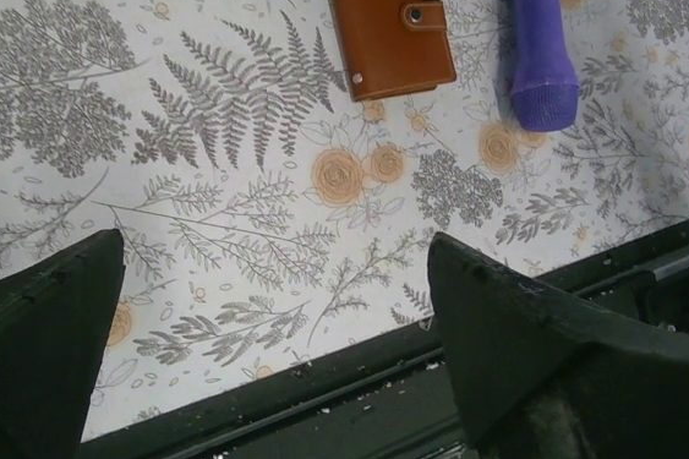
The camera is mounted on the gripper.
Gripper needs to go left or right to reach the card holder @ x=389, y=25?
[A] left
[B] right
[B]

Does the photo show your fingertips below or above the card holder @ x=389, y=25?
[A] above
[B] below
[B]

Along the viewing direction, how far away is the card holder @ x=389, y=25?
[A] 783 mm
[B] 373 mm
[B]

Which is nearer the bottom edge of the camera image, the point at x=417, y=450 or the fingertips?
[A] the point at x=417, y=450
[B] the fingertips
[A]

